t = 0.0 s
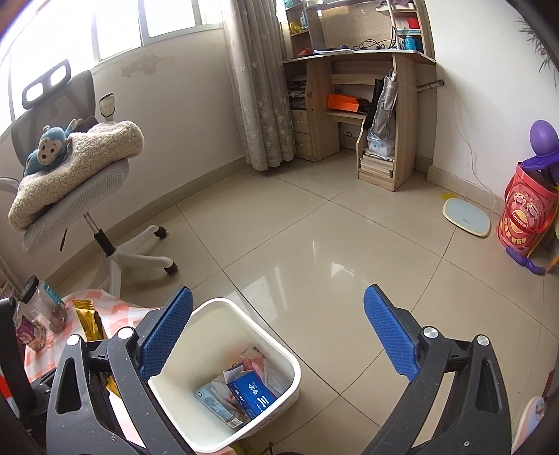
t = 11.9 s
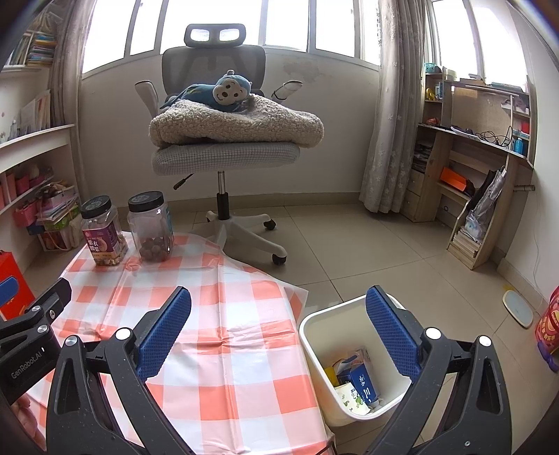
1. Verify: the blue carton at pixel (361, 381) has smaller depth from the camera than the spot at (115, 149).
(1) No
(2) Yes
(2) Yes
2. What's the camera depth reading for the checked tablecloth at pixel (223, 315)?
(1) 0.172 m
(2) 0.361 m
(2) 0.361 m
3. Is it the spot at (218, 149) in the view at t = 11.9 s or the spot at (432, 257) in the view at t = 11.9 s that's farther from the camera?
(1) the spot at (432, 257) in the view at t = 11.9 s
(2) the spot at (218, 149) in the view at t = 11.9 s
(1) the spot at (432, 257) in the view at t = 11.9 s
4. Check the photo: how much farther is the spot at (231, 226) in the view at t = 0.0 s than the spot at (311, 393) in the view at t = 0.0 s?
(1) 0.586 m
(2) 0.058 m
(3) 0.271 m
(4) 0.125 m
(1) 0.586 m
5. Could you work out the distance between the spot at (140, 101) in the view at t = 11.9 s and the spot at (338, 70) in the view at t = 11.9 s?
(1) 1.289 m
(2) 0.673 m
(1) 1.289 m
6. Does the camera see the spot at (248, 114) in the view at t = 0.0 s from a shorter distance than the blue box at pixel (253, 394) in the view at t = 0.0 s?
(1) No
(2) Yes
(1) No
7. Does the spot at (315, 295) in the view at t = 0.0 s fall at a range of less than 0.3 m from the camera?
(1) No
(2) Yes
(1) No
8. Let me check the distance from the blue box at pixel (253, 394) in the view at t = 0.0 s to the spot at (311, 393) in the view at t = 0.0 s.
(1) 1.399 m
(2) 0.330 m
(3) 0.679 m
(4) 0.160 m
(4) 0.160 m
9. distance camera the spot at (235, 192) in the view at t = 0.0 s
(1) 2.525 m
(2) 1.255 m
(2) 1.255 m
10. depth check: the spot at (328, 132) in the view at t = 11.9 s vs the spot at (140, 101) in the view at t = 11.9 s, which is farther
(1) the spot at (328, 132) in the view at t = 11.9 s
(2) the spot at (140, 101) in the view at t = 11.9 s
(1) the spot at (328, 132) in the view at t = 11.9 s
